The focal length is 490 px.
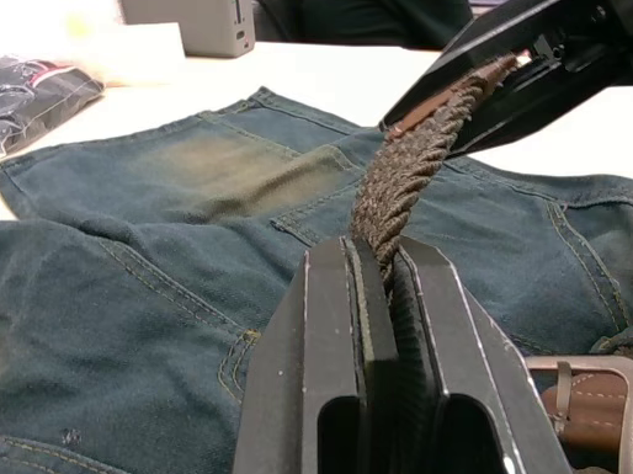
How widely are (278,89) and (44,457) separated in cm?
46.7

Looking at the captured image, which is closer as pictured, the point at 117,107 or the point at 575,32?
the point at 575,32

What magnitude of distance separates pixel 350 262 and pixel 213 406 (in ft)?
0.427

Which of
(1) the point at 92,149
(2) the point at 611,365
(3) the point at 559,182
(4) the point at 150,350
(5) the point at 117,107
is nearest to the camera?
(2) the point at 611,365

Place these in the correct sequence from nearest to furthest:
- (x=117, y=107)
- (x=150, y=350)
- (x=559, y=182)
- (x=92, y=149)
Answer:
(x=150, y=350), (x=559, y=182), (x=92, y=149), (x=117, y=107)

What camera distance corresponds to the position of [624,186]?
1.030ft

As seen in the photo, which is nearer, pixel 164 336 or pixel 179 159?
pixel 164 336

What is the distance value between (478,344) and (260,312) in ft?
0.591

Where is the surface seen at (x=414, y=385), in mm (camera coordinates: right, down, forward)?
(13, 19, 62)

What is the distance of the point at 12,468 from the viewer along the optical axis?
0.173 meters

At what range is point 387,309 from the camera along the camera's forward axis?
0.225 feet

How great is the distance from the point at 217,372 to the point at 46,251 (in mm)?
127

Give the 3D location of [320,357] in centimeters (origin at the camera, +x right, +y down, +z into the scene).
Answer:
(0.1, 1.5, 6.0)

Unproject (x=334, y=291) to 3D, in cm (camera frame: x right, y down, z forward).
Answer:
(0.3, 0.8, 7.0)

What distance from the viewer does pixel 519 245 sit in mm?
280

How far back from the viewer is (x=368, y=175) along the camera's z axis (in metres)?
0.106

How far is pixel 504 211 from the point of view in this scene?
31.6 cm

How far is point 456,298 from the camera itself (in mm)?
68

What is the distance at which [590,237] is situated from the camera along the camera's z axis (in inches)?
10.90

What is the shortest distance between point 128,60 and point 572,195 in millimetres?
539

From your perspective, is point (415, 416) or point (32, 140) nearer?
point (415, 416)

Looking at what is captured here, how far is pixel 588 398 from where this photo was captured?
129mm
